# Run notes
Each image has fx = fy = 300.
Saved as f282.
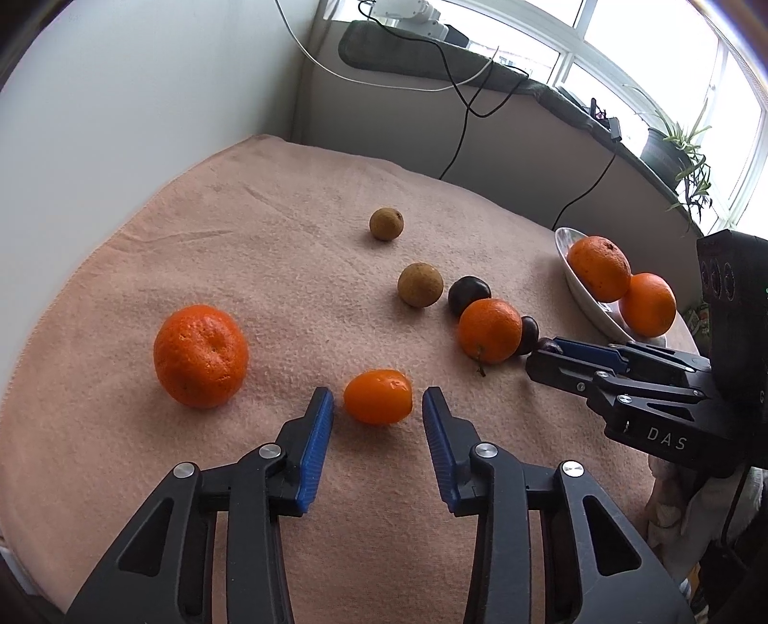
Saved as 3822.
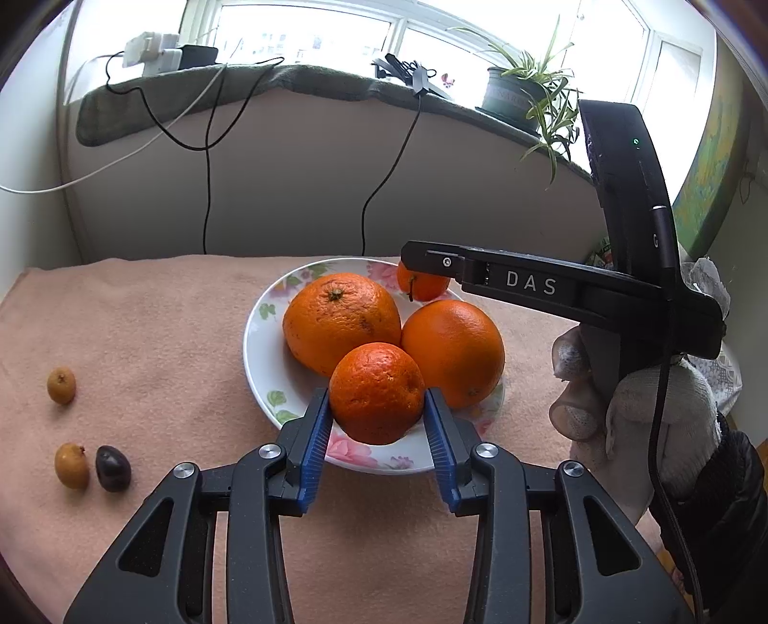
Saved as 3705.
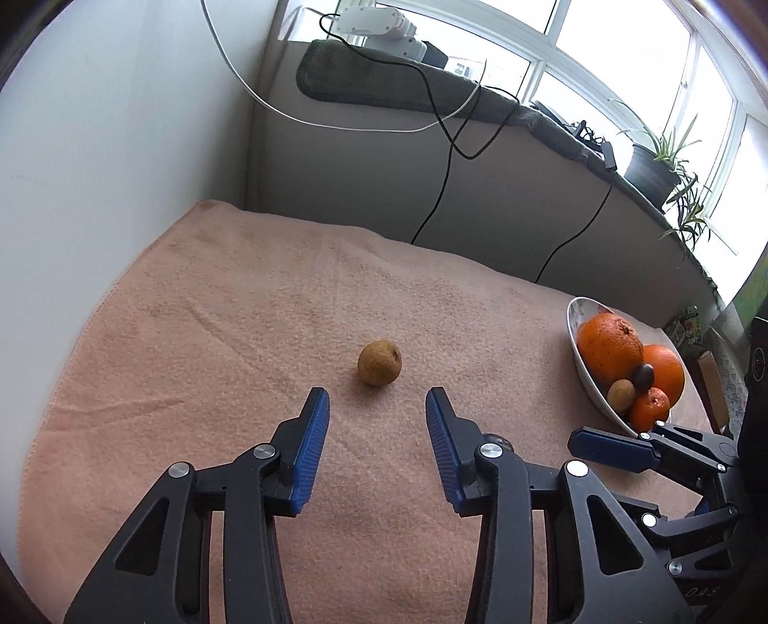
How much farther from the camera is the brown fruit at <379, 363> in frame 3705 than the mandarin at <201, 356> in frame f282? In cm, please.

6.6 cm

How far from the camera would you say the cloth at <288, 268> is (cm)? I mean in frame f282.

16.9 cm

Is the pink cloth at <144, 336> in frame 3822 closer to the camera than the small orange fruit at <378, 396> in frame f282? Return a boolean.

false

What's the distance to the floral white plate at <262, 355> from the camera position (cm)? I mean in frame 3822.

16.7 cm

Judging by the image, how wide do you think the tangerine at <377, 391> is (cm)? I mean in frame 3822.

3.7 cm

